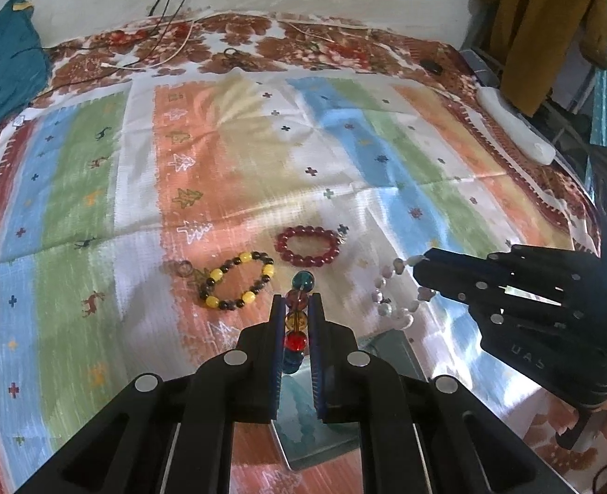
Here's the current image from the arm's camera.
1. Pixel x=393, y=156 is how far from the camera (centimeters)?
50
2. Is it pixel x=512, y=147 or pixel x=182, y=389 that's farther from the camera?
pixel x=512, y=147
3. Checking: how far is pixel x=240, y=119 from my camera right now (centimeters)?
47
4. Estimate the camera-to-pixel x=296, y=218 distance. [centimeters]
38
